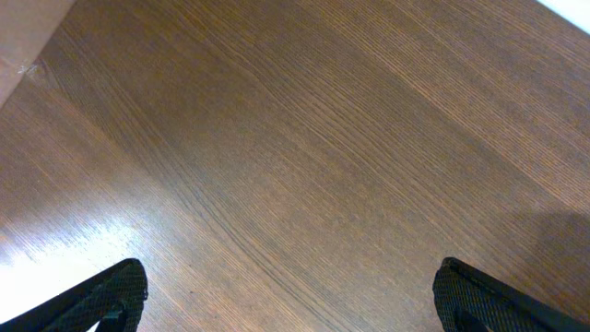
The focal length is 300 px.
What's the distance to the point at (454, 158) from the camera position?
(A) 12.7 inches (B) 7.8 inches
(A)
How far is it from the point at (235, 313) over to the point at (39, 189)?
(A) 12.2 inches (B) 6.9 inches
(A)
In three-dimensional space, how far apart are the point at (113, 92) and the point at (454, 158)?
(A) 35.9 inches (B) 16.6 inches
(B)
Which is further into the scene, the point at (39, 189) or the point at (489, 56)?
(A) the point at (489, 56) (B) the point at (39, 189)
(B)
